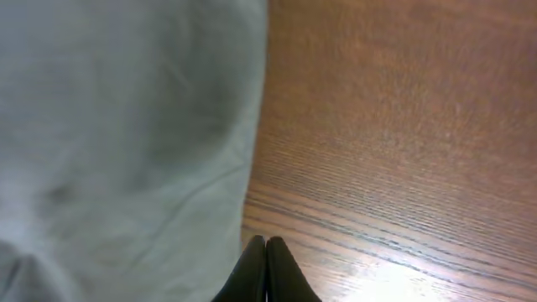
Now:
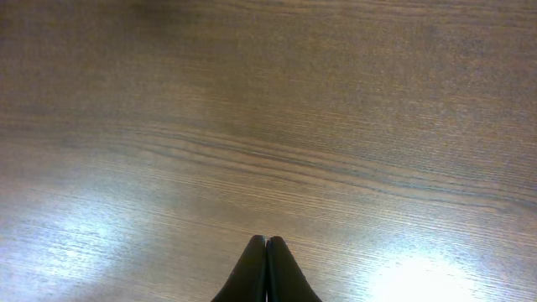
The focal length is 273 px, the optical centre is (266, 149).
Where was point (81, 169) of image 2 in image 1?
out of view
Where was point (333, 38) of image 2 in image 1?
[392, 49]
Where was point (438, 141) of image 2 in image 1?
[521, 216]
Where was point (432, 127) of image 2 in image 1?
[516, 195]
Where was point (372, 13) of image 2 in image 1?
[455, 20]
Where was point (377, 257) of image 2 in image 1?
out of view
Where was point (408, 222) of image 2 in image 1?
out of view
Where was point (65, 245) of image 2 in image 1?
out of view
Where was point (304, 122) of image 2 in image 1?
[333, 167]
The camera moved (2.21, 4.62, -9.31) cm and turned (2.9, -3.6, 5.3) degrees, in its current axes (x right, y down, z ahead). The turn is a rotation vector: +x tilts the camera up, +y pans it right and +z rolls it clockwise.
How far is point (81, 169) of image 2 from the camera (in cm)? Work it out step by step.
In image 1: out of view, so can't triangulate
Depth by eye ~ 33.0 cm
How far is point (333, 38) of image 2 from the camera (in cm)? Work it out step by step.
In image 1: (392, 49)
Lens distortion: small
Without the rotation = (392, 49) rotated by (-2.9, 3.6, -5.3) degrees = (401, 50)
Parallax in x = 401 - 333 = 68 px
Pixels from centre = 401 - 266 = 135 px
Depth = (focal length * move right - pixels from centre * move ahead) / parallax = (273 * 2.21 - 135 * (-9.31)) / 68 = (603.33 - (-1256.85)) / 68 = 1860.18 / 68 = 27.4 cm
